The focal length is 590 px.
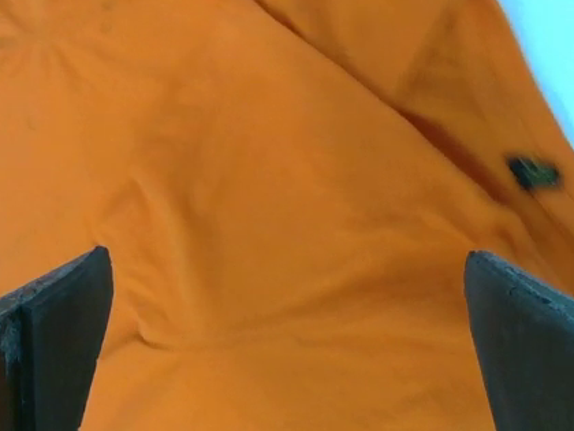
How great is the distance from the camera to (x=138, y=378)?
0.329 metres

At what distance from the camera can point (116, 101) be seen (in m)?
0.303

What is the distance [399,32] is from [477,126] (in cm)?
5.0

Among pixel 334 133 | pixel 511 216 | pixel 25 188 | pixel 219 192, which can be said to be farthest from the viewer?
pixel 25 188

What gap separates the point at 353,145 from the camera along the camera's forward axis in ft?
0.837

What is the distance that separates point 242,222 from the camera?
285mm

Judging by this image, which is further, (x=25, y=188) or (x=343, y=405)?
(x=25, y=188)

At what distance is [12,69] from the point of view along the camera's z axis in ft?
1.080

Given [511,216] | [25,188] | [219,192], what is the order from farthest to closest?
[25,188], [219,192], [511,216]

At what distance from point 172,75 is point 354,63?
0.303ft

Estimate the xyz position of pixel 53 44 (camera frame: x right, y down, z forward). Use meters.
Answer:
(-0.125, -0.092, 0.314)

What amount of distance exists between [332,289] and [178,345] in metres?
0.094

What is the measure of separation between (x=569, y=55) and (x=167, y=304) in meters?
0.221

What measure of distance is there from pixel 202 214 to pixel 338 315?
0.082 meters

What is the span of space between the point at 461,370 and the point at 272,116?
0.138m

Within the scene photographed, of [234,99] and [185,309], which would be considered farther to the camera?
[185,309]

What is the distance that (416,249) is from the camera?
253 mm

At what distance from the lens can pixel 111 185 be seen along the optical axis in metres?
0.314

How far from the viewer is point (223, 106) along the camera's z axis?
0.277 meters

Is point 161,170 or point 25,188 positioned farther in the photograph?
point 25,188

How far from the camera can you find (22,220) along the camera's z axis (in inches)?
13.59

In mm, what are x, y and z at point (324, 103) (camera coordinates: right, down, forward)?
(17, -49, 257)

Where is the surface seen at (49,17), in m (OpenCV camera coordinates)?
(-0.126, -0.106, 0.312)
